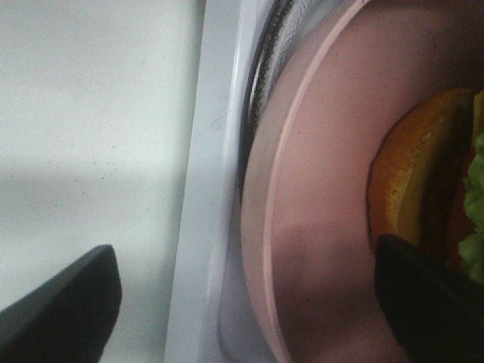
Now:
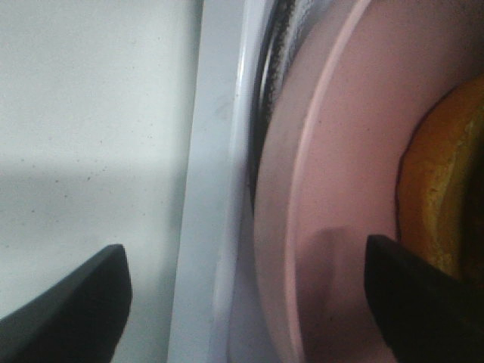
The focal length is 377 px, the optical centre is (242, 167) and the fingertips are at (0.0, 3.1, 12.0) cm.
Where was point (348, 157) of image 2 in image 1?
[322, 163]
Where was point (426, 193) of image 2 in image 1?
[389, 194]
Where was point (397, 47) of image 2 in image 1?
[368, 67]
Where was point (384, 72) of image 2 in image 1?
[354, 91]
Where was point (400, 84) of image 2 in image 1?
[371, 99]
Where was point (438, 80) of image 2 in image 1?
[404, 97]
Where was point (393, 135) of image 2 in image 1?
[364, 144]
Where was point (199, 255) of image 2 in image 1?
[194, 244]
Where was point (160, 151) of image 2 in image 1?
[164, 155]
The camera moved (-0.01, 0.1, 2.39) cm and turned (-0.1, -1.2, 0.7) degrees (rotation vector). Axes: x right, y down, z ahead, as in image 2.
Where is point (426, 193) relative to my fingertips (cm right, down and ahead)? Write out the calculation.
Match in image 1: (389, 194)
Lens distortion: small
With the camera's turn undone = (389, 194) rotated by (0.1, 1.2, -0.7) degrees = (398, 192)
Parallax in x = 398 − 426 = -28 px
Pixels from centre = 398 − 242 = 156 px
Depth = (focal length × move right − pixels from centre × move ahead) ÷ parallax = (377 × (-0.01) − 156 × 2.39) ÷ (-28) = (-3.77 − 372.84) ÷ (-28) = -376.61 ÷ (-28) = 13.5 cm
Right of the camera = (x − centre x) × depth ÷ focal length = (426 − 242) × 13.5 ÷ 377 = 6.6 cm
Down from the camera = (y − centre y) × depth ÷ focal length = (193 − 167) × 13.5 ÷ 377 = 0.9 cm
Offset = (right, down, depth) − fingertips = (6.6, 0.9, 13.5) − (0.0, 3.1, 12.0) = (6.6, -2.2, 1.5) cm
Would the fingertips close on that exact spot? no
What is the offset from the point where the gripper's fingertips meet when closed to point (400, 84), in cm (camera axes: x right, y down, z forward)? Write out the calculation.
Match in image 1: (371, 99)
Lens distortion: small
With the camera's turn undone = (371, 99) rotated by (0.1, 1.2, -0.7) degrees = (379, 96)
Parallax in x = 379 − 400 = -21 px
Pixels from centre = 379 − 242 = 137 px
Depth = (focal length × move right − pixels from centre × move ahead) ÷ parallax = (377 × (-0.01) − 137 × 2.39) ÷ (-21) = (-3.77 − 327.43) ÷ (-21) = -331.2 ÷ (-21) = 15.8 cm
Right of the camera = (x − centre x) × depth ÷ focal length = (400 − 242) × 15.8 ÷ 377 = 6.6 cm
Down from the camera = (y − centre y) × depth ÷ focal length = (84 − 167) × 15.8 ÷ 377 = -3.5 cm
Offset = (right, down, depth) − fingertips = (6.6, -3.5, 15.8) − (0.0, 3.1, 12.0) = (6.6, -6.6, 3.8) cm
Would the fingertips close on that exact spot? no
